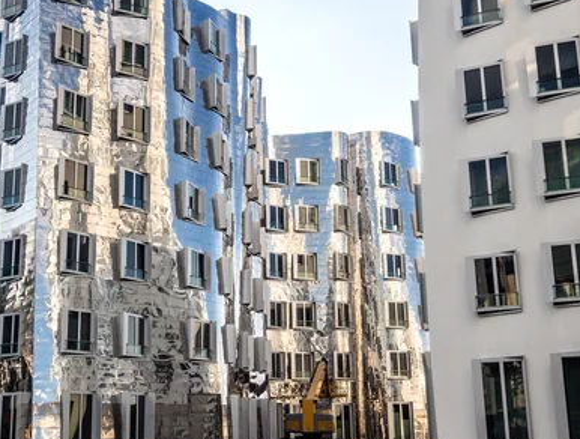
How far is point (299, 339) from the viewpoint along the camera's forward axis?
2291 inches

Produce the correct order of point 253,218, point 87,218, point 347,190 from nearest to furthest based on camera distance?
1. point 87,218
2. point 253,218
3. point 347,190

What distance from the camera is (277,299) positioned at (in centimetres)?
5865

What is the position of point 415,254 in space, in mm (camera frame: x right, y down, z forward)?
(8937, 2518, 60283)

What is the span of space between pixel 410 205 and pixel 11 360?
34.7 m

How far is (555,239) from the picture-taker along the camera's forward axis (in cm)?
2556

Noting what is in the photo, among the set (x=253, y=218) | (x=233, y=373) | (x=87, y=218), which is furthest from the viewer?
(x=253, y=218)

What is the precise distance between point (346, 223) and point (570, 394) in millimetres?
37091

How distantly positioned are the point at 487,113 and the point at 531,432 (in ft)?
33.0

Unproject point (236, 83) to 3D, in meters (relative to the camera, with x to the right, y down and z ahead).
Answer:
(-3.21, -8.17, 50.10)

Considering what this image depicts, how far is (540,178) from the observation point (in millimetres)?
26068

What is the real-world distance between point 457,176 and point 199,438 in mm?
19233

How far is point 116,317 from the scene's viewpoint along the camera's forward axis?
36244 millimetres

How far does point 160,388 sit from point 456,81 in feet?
62.7

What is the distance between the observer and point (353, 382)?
187ft

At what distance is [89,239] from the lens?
35858 mm

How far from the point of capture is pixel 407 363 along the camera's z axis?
5687 cm

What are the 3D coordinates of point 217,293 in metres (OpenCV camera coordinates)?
(-3.66, 3.73, 41.87)

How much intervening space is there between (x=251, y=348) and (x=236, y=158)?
11.0 meters

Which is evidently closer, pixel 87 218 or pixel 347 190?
pixel 87 218

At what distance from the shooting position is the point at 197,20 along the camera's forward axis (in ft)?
149

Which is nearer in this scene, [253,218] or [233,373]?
[233,373]
